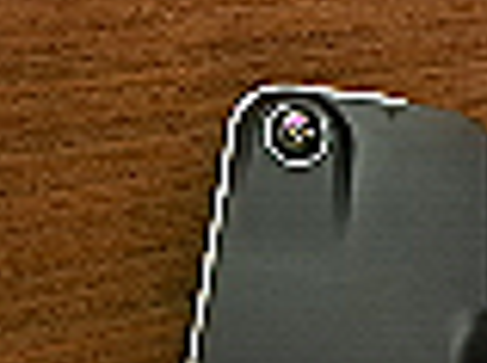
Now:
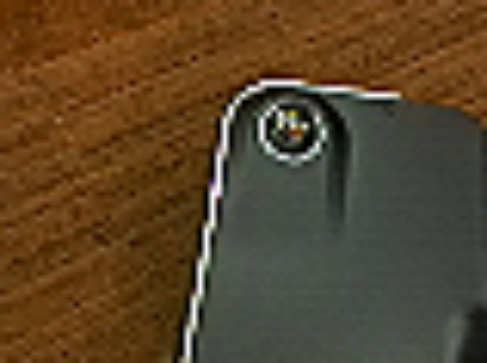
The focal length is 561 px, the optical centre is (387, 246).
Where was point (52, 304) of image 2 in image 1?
[105, 181]
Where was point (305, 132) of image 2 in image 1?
moved
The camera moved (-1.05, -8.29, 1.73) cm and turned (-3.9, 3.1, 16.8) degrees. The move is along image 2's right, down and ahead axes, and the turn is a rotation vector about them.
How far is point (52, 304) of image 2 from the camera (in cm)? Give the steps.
Match in image 1: (105, 181)
Lens distortion: small
With the camera's turn undone = (105, 181) rotated by (3.9, -3.1, -16.8) degrees = (52, 232)
Disparity in y = 232 - 304 = -72 px
Pixels from centre = 232 - 246 = -14 px
Depth = (focal length * move down - pixels from centre * move ahead) / disparity = (561 * (-8.29) - (-14) * 1.73) / (-72) = (-4650.69 - (-24.22)) / (-72) = -4626.47 / (-72) = 64.3 cm
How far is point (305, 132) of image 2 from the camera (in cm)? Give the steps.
Match in image 1: it moved, so can't triangulate
Depth by eye: about 45.3 cm
